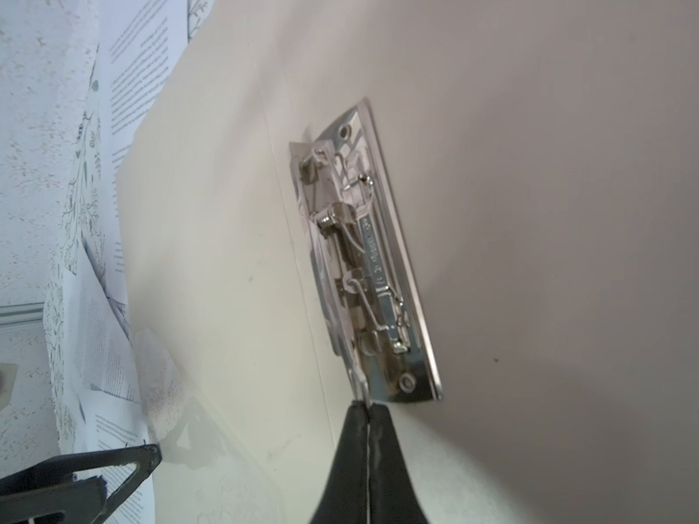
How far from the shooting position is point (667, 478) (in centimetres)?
5.9

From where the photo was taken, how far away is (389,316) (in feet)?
0.32

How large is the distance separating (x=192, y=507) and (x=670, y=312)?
0.916 ft

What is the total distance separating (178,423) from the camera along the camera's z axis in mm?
225

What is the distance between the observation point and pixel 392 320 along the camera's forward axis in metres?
0.10

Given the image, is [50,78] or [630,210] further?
[50,78]

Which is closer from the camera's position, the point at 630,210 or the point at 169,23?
the point at 630,210

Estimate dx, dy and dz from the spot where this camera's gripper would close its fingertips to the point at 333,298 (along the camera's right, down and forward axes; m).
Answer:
(-0.011, -0.036, 0.014)

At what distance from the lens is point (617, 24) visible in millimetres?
58

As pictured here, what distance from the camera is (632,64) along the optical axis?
0.06 meters

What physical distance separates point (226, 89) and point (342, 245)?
0.373ft

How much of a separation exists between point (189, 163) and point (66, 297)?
0.46 metres

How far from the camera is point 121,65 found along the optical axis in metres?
0.28

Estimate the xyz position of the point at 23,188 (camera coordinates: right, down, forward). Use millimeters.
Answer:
(-493, -106, 482)

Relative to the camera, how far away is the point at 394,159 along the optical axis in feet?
0.31

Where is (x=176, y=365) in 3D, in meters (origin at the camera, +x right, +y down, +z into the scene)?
(-0.122, 0.069, 0.221)

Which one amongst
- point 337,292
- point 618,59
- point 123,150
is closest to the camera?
point 618,59

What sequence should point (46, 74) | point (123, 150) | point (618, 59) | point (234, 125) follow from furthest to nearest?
point (46, 74)
point (123, 150)
point (234, 125)
point (618, 59)

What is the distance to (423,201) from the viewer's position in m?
0.09

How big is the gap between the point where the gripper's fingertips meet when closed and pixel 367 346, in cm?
2.2

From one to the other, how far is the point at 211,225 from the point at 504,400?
0.16 meters

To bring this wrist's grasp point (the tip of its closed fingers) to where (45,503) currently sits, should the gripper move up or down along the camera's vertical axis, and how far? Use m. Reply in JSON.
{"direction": "down", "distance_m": 0.065}

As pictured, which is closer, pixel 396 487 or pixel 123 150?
pixel 396 487

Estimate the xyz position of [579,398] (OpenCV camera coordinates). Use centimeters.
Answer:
(5.6, 3.1, 6.8)

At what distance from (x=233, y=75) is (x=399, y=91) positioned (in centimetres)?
10.5

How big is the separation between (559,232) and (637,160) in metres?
0.02

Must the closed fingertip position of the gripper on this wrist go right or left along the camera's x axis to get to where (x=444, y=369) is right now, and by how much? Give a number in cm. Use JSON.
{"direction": "right", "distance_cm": 2.4}
